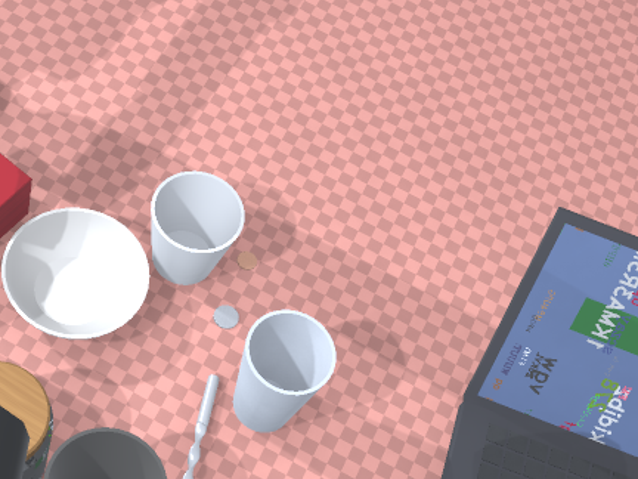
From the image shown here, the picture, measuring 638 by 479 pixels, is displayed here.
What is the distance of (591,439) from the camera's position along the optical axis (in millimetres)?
1150

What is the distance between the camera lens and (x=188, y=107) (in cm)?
124.3

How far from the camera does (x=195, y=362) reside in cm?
111.4

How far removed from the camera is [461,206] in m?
1.264

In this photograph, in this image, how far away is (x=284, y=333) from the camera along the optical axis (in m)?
1.061

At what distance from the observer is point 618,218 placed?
1.303m

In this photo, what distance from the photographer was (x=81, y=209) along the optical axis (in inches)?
43.86

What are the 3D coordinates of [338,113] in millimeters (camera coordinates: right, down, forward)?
(19, -124, 1283)

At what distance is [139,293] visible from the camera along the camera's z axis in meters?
1.097
